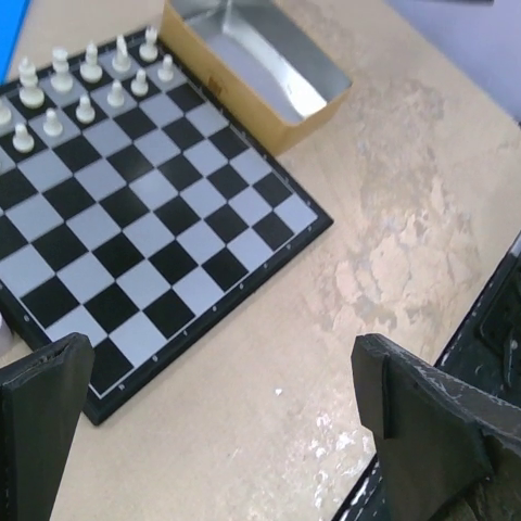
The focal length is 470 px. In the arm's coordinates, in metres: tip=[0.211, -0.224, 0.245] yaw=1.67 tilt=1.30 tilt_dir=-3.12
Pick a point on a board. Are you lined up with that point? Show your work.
Board: at (135, 223)
Where the gripper would land if it went straight down: (151, 430)
Offset right in the image ≈ -0.031 m
Offset up in the image ≈ 0.162 m
Image right, in the arm's axes = (cos(yaw), sin(yaw)) = (cos(1.67), sin(1.67)) = (-0.099, 0.995)
Image up, in the arm's axes = (-sin(yaw), cos(yaw)) = (-0.995, -0.099)
Move = offset right × image right + offset up × image up = -0.031 × (-0.099, 0.995) + 0.162 × (-0.995, -0.099) = (-0.158, -0.047) m
Goal = tip + move = (0.211, -0.224) + (-0.158, -0.047) = (0.053, -0.271) m
Length of the move = √((-0.158)² + (-0.047)²) = 0.165 m
Lined up (within 0.02 m)? 0.165 ≥ 0.02, so no
